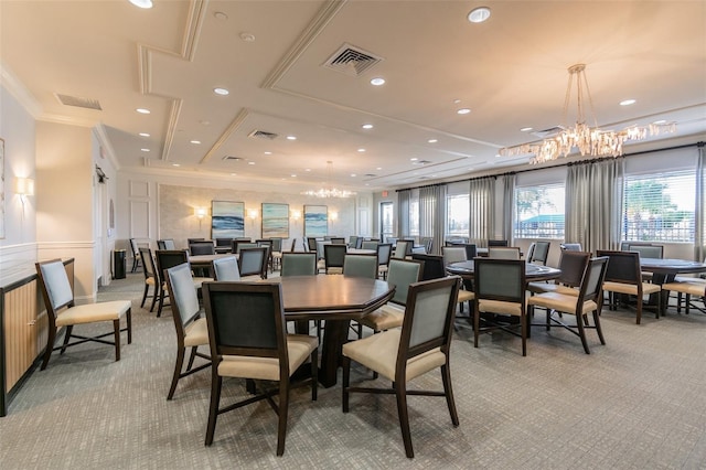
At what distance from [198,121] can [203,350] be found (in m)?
3.45

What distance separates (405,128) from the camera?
17.1 ft

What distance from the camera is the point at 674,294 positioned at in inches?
239

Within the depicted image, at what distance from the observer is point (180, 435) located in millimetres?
1946

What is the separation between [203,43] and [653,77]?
4.62m

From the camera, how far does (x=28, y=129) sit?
4.24m

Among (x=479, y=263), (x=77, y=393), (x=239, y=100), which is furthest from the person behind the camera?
(x=239, y=100)

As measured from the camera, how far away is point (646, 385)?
2.53 meters

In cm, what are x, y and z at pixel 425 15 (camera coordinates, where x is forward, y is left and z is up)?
(242, -55, 166)

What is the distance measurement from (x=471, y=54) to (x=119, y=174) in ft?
30.4

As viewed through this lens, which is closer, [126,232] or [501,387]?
[501,387]

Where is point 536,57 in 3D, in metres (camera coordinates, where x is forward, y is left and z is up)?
(3.04, -1.75, 1.69)

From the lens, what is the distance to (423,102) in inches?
162

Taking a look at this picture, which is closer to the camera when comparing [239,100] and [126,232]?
[239,100]

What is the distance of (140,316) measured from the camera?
448 cm

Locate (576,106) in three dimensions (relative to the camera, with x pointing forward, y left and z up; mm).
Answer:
(4270, -2988, 1719)

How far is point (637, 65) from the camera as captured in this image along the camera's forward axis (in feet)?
10.4

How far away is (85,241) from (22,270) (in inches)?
84.7

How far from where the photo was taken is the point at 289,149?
261 inches

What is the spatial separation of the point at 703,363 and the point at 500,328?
1.71 meters

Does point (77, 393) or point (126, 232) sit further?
point (126, 232)

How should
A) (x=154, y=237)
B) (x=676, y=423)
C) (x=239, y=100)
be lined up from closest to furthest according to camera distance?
1. (x=676, y=423)
2. (x=239, y=100)
3. (x=154, y=237)

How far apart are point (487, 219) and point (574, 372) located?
22.7ft
